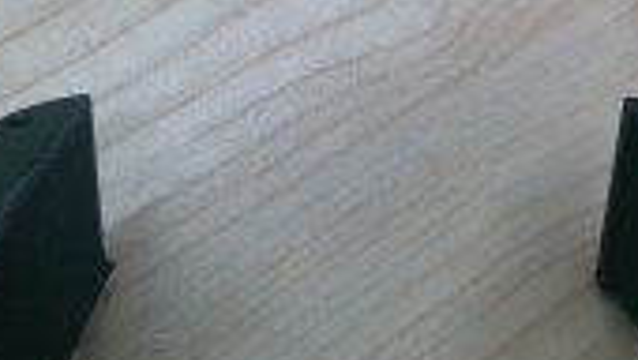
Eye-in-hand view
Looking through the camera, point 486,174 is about 0.112 metres away.
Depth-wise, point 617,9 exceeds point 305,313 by 0.022 metres.
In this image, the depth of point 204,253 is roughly 0.106 metres.
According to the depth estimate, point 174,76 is 0.117 metres from the camera.
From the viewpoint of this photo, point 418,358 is 0.101 metres away.
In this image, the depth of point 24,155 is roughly 0.077 metres.
